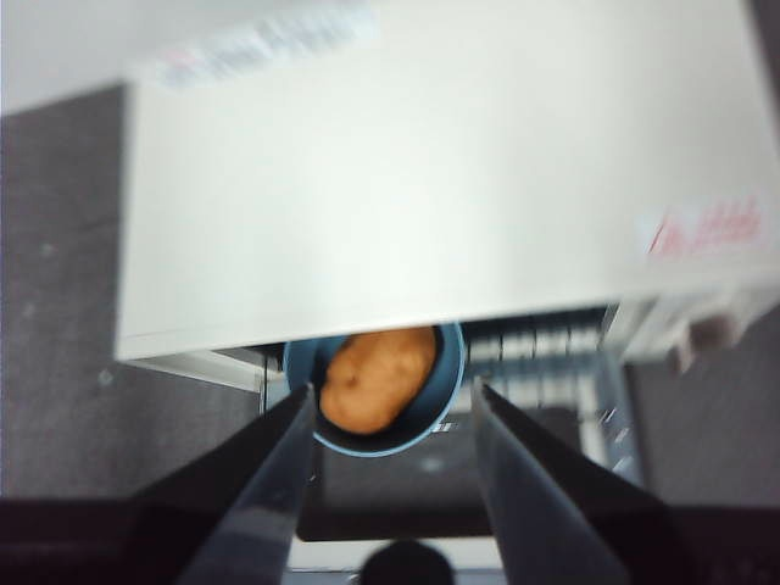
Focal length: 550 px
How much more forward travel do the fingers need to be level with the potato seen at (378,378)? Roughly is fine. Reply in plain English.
Still 7 in.
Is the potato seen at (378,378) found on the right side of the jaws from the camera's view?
no
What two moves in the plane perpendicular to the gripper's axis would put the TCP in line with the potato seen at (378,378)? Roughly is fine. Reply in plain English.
Go 1 in left and 4 in down.
